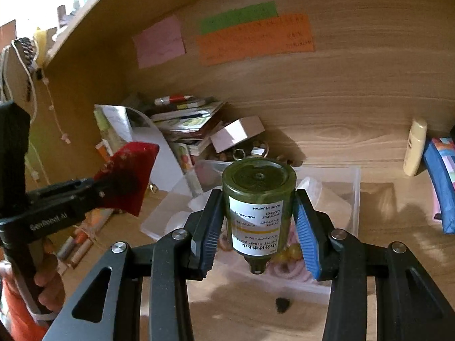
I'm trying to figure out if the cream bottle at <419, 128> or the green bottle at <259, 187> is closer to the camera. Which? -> green bottle
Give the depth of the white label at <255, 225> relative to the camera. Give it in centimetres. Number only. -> 10.1
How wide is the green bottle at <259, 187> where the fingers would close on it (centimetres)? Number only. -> 3.6
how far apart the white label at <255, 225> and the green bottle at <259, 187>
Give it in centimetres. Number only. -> 2.0
